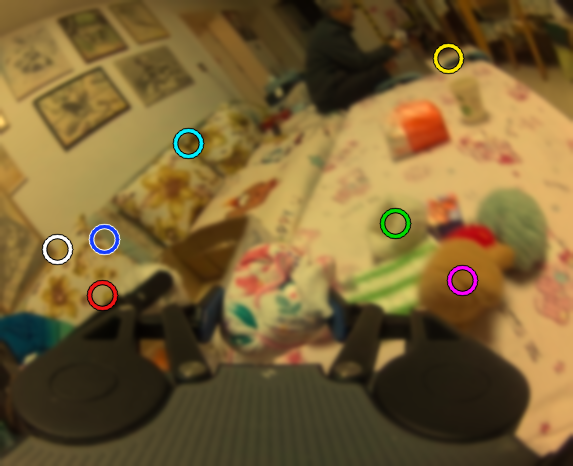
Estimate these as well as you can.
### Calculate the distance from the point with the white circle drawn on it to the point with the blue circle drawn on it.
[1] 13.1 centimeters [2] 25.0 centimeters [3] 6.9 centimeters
[2] 25.0 centimeters

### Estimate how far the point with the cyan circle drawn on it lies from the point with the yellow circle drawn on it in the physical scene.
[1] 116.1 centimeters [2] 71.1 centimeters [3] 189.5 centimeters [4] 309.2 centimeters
[1] 116.1 centimeters

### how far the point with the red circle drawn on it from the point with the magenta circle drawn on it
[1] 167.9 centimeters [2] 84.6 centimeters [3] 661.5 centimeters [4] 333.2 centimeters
[2] 84.6 centimeters

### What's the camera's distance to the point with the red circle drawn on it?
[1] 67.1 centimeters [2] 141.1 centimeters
[1] 67.1 centimeters

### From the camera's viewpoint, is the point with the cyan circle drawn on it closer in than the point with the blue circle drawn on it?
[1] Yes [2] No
[2] No

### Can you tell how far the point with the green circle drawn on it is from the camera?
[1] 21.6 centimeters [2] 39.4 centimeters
[1] 21.6 centimeters

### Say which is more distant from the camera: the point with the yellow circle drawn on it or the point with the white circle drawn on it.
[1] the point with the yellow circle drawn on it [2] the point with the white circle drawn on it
[2] the point with the white circle drawn on it

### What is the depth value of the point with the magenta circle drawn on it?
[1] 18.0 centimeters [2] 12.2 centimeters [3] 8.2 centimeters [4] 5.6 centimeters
[2] 12.2 centimeters

